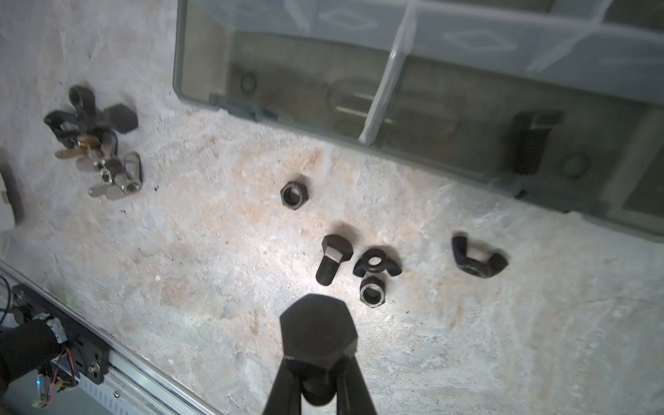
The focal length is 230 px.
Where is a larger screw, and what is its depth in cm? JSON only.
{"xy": [337, 248], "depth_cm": 18.4}
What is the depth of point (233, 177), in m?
0.224
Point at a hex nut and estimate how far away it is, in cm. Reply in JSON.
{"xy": [294, 192], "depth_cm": 20.4}
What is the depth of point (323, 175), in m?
0.198
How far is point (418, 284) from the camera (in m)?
0.192
